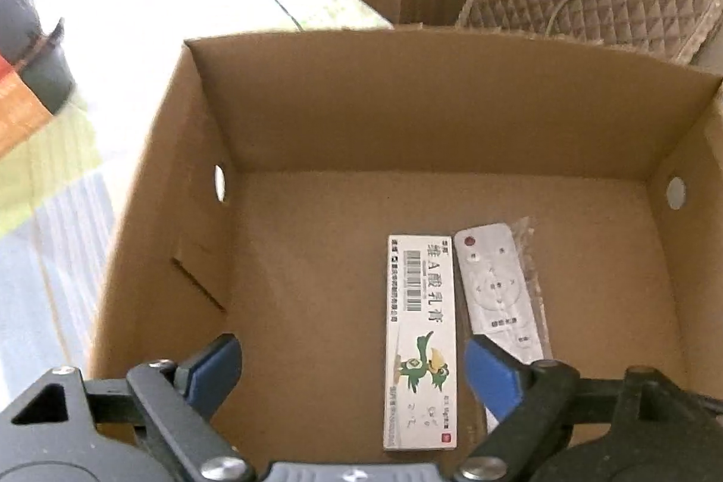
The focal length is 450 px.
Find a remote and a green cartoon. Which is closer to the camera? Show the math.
Remote: at (494, 282), depth: about 26.4 cm
Green cartoon: at (415, 368), depth: about 23.0 cm
Compare the depths: 23.0 < 26.4
Closer to the camera: green cartoon
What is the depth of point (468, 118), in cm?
25.8
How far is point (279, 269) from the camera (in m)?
0.28
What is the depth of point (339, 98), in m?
0.25
